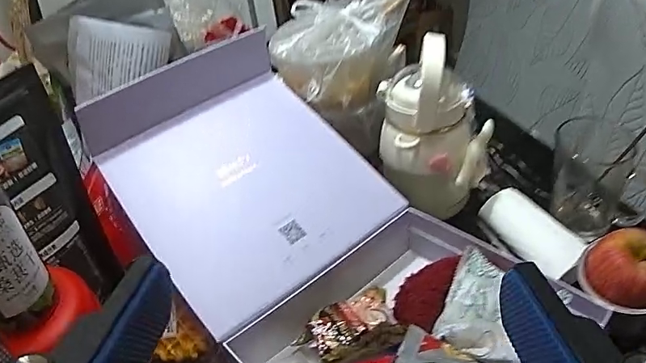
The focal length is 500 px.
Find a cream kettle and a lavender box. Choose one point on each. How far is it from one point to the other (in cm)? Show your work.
Cream kettle: at (429, 149), depth ~ 47.1 cm
Lavender box: at (268, 219), depth ~ 43.6 cm
Offset across the image ~ 16.3 cm
Depth offset = 47.1 - 43.6 = 3.5 cm
Straight-line distance = sqrt(offset across the image**2 + depth offset**2) = sqrt(16.3**2 + 3.5**2) = 16.7 cm
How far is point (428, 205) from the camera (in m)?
0.502
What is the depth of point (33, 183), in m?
0.348
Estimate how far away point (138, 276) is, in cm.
10.1
